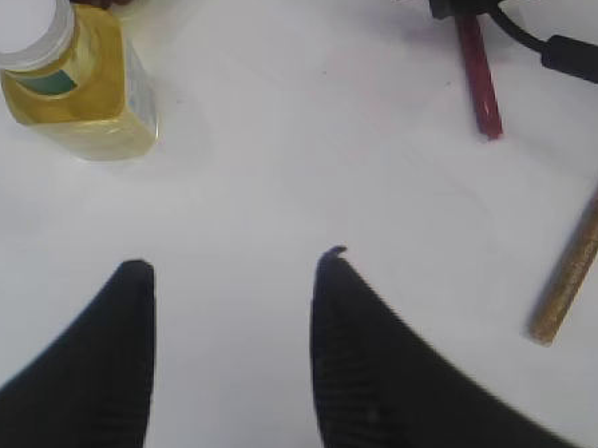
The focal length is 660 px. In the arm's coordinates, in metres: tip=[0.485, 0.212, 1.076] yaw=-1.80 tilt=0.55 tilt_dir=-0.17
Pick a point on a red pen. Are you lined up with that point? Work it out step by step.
Red pen: at (470, 35)
Where the gripper would land: (240, 269)
Offset right in the picture ≈ 0.151 m
Offset up in the picture ≈ 0.155 m
Picture right, in the arm's axes = (cos(yaw), sin(yaw)) = (cos(-1.80), sin(-1.80)) = (-0.227, -0.974)
Picture up, in the arm's axes = (-sin(yaw), cos(yaw)) = (0.974, -0.227)
Move = offset right × picture right + offset up × picture up = 0.151 × (-0.227, -0.974) + 0.155 × (0.974, -0.227) = (0.117, -0.182) m
Target = tip + move = (0.485, 0.212) + (0.117, -0.182) = (0.602, 0.030) m
Distance to move = √(0.117² + (-0.182)²) = 0.216 m
Lined up (within 0.02 m)? 0.216 ≥ 0.02, so no
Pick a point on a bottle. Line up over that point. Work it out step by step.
Bottle: at (72, 75)
Where the gripper would land: (240, 269)
Offset right in the picture ≈ -0.074 m
Offset up in the picture ≈ 0.085 m
Picture right, in the arm's axes = (cos(yaw), sin(yaw)) = (cos(-1.80), sin(-1.80)) = (-0.227, -0.974)
Picture up, in the arm's axes = (-sin(yaw), cos(yaw)) = (0.974, -0.227)
Move = offset right × picture right + offset up × picture up = -0.074 × (-0.227, -0.974) + 0.085 × (0.974, -0.227) = (0.100, 0.053) m
Target = tip + move = (0.485, 0.212) + (0.100, 0.053) = (0.585, 0.265) m
Distance to move = √(0.100² + 0.053²) = 0.113 m
Lined up before the move (within 0.02 m)? 0.113 ≥ 0.02, so no
